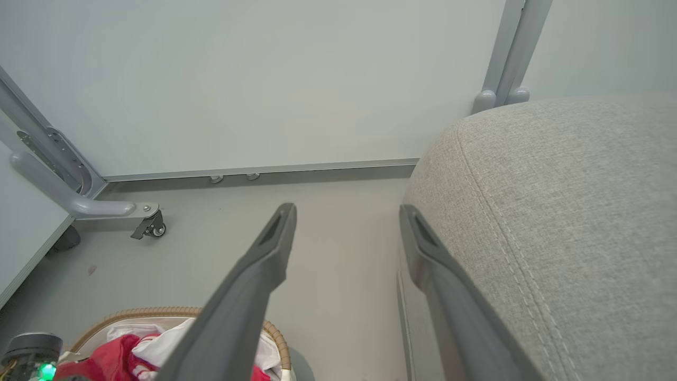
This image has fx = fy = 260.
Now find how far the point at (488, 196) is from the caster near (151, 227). 667 mm
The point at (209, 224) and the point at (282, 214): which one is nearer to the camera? the point at (282, 214)
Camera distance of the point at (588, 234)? 142 mm
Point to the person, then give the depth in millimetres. The camera can't see the person from here.
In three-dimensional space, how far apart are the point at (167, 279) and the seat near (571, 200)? 650 mm
